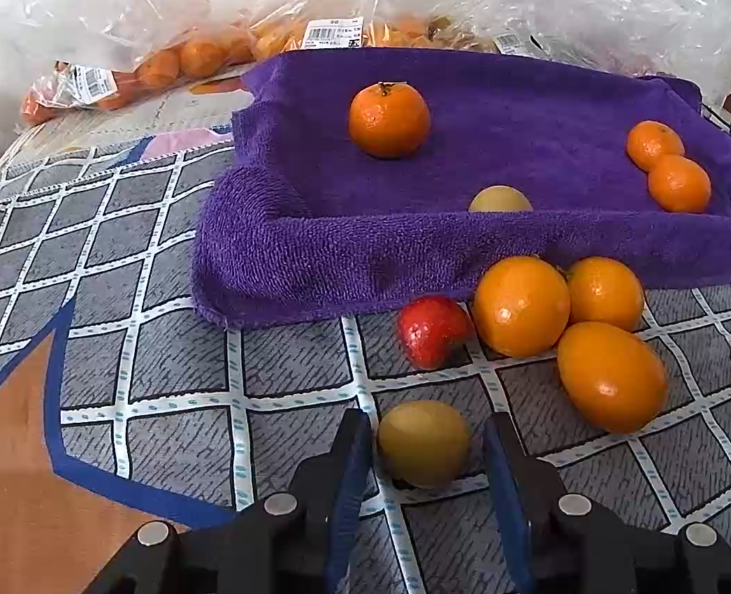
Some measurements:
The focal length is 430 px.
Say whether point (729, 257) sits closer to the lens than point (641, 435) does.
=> no
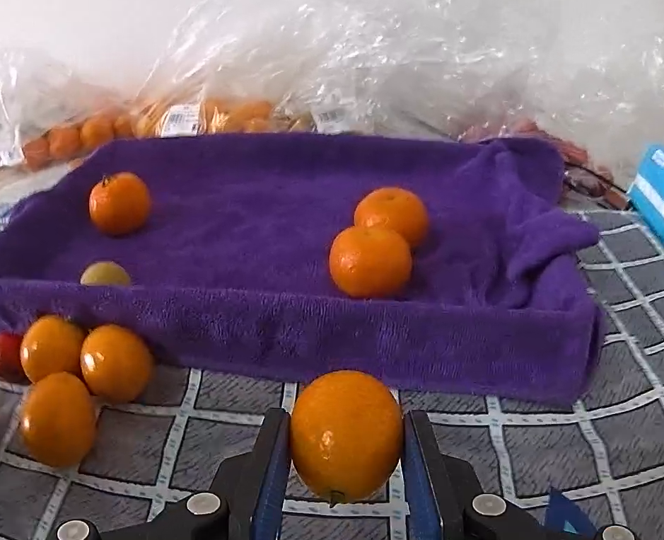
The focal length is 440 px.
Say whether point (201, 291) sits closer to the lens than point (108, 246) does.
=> yes
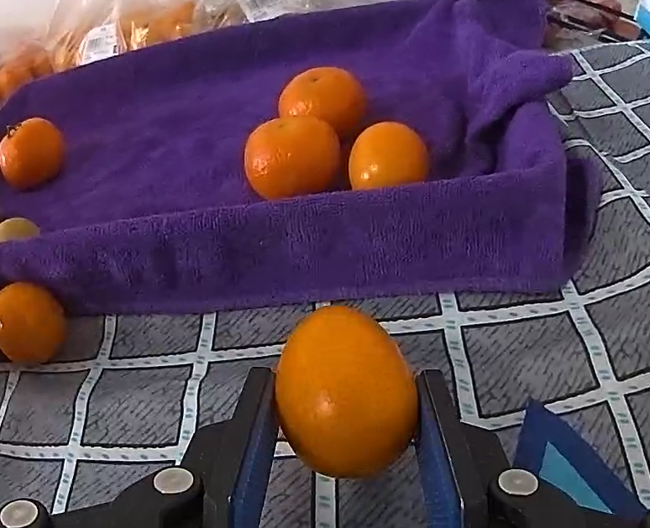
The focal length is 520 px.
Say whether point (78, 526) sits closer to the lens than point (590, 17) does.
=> yes
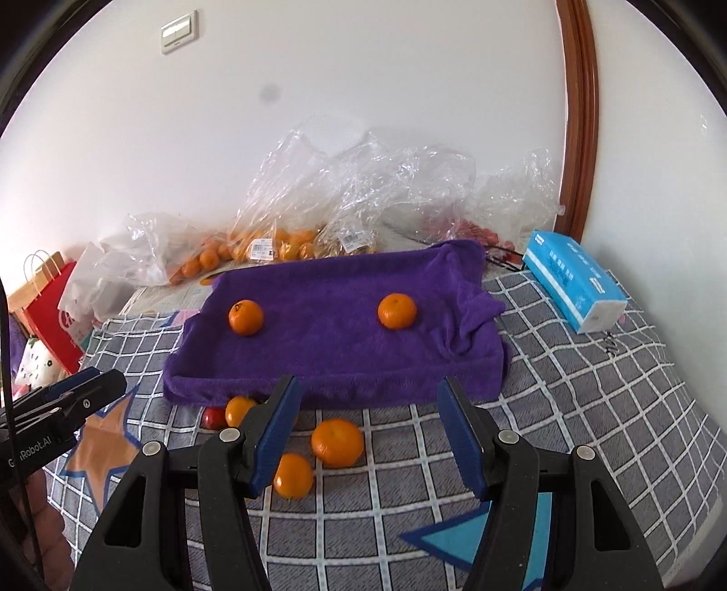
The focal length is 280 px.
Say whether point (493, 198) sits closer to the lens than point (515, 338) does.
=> no
